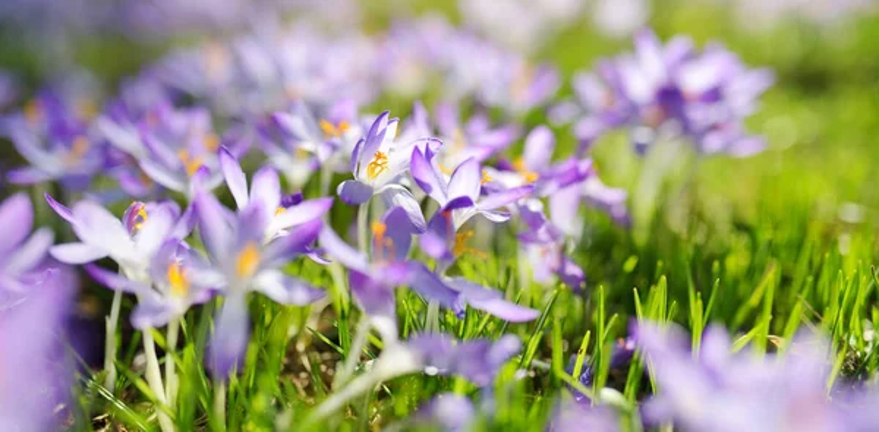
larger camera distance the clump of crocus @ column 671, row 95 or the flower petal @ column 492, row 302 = clump of crocus
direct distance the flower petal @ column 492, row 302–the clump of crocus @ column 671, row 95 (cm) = 25.4
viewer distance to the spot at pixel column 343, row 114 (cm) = 59.6
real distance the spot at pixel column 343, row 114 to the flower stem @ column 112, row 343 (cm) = 15.3
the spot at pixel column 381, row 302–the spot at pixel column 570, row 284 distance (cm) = 15.3
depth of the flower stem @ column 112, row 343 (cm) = 51.1
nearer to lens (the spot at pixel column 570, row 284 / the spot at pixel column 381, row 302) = spot at pixel column 381, row 302
